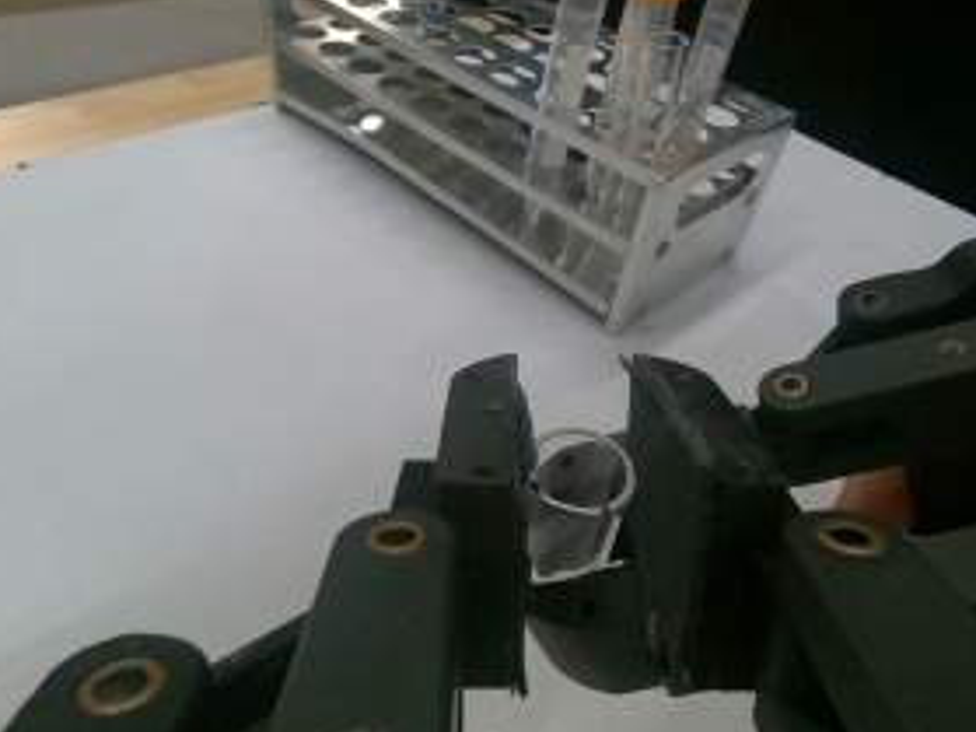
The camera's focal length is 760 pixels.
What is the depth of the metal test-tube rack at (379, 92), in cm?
37.7
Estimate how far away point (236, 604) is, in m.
0.213
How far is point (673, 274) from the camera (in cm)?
32.0
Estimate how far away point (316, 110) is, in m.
0.390
